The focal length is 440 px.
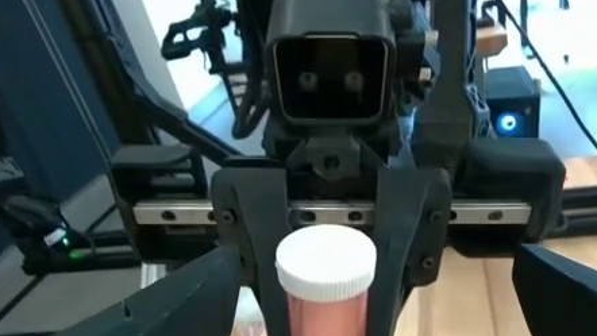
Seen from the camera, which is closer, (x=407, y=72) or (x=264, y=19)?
(x=407, y=72)

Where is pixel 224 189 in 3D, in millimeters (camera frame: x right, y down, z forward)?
(-27, 8, 169)

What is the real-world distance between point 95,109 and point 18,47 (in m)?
0.64

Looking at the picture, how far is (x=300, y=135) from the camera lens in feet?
0.62

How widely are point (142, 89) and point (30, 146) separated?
2.86 meters

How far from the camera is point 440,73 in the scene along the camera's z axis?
1.420ft

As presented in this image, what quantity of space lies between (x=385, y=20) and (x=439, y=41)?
29.8 centimetres

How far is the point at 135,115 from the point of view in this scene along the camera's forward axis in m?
0.51

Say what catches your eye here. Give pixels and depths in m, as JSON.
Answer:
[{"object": "bottle", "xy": [320, 332], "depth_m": 0.111}]

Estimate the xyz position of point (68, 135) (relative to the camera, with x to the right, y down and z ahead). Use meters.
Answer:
(-1.572, -0.218, 3.209)

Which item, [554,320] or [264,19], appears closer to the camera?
[554,320]

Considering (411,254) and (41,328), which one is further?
(41,328)

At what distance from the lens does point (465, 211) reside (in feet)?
0.59

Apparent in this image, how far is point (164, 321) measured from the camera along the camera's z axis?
0.07 meters

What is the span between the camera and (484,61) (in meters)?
1.44

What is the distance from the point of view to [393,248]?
0.487 feet

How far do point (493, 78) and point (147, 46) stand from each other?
2.98m

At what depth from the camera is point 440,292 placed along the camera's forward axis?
438 mm
